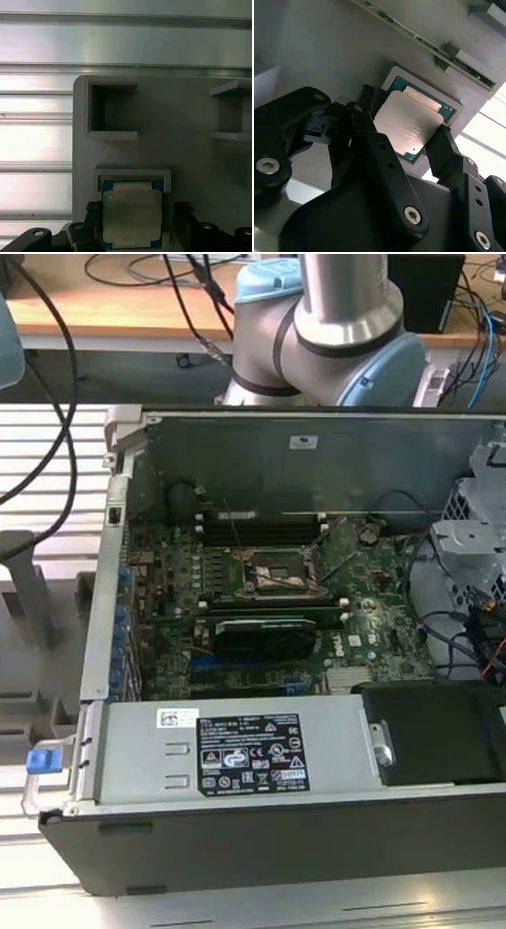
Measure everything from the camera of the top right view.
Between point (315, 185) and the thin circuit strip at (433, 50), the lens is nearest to the thin circuit strip at (433, 50).
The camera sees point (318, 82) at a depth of 150 mm.
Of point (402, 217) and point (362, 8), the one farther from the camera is point (362, 8).
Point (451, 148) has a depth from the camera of 124 mm.
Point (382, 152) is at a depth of 82 mm.
